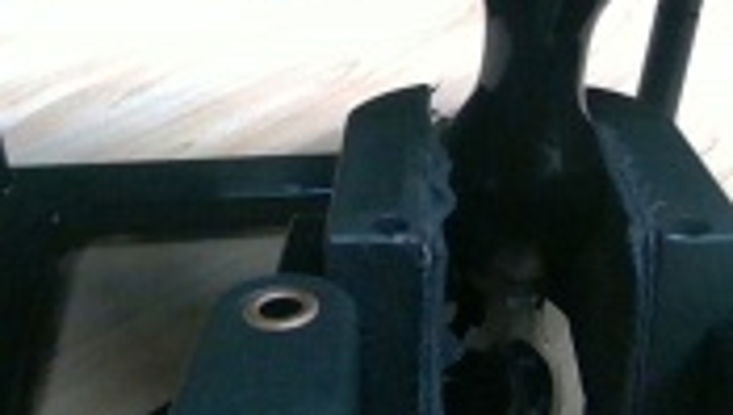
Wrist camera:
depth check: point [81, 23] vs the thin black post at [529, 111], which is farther point [81, 23]
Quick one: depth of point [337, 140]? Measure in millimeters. 383
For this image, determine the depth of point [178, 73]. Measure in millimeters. 424
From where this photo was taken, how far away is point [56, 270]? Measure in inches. 12.5
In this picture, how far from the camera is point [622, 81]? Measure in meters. 0.429
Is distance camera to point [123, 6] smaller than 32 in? Yes.
